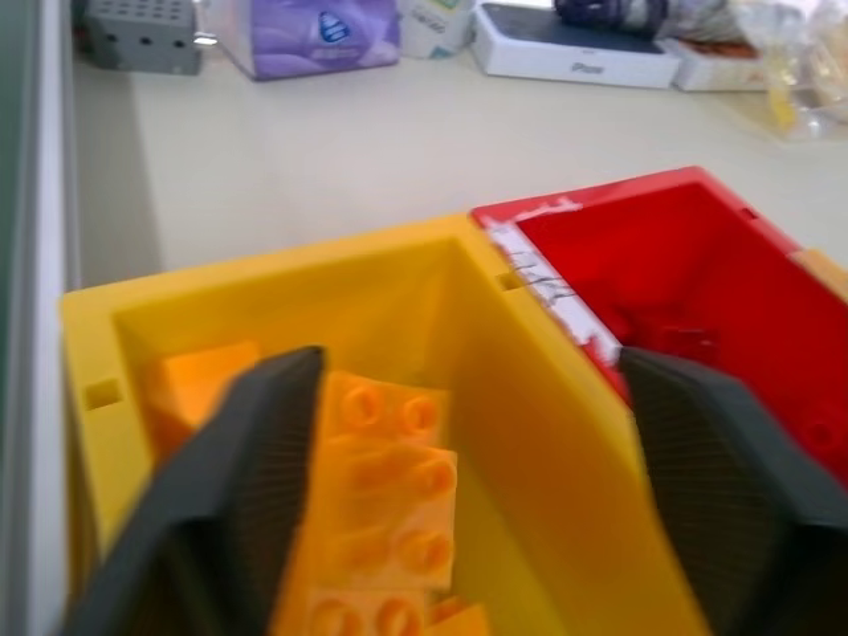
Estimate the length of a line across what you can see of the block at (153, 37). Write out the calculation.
Actual size ~ 6.4 cm
Edges: (90, 37), (194, 37)
Apparent size = 194 - 90 = 104 px
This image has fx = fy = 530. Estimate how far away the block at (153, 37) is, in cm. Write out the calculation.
Distance from the camera = focal length * actual size / apparent size = 530 * 6.4 / 104 = 32.6 cm
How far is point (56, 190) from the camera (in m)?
0.162
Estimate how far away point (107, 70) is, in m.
0.343
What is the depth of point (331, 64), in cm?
37.3
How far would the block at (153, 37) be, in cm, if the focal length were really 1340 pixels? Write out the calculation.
Distance from the camera = focal length * actual size / apparent size = 1340 * 6.4 / 104 = 82.5 cm
